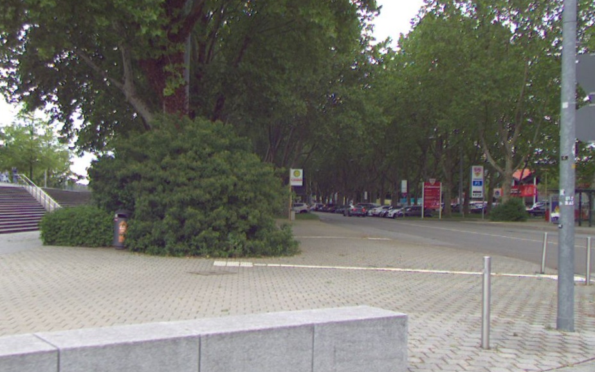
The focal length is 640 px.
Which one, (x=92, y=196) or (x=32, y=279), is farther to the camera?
(x=92, y=196)

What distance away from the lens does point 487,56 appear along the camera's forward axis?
52.5 meters

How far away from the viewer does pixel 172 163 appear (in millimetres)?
16843

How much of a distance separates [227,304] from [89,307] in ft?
6.16

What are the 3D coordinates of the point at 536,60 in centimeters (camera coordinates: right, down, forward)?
(1789, -920, 5443)

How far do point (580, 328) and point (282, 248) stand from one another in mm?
9805

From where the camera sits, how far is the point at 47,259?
1315 centimetres

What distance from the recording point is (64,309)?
7448mm

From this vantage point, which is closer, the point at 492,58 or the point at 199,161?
the point at 199,161

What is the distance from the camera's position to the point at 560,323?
8272 mm

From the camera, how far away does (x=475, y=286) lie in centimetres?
1191

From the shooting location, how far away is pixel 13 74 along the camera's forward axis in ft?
93.7

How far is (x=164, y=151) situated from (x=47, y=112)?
726 inches

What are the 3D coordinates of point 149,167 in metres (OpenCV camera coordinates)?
(-3.94, -0.50, 16.71)

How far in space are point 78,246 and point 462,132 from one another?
152ft

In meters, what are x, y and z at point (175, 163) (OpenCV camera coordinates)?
(-3.24, -0.59, 16.86)

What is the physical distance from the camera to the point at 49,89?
29840 mm

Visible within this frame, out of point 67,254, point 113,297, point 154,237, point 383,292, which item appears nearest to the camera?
point 113,297

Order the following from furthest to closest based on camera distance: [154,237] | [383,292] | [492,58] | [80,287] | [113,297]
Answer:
[492,58] > [154,237] > [383,292] > [80,287] > [113,297]

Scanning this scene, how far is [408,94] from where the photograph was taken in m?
71.0

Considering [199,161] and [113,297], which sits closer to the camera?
[113,297]

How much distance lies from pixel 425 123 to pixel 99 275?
64.8 meters

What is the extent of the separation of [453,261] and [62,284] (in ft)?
33.2
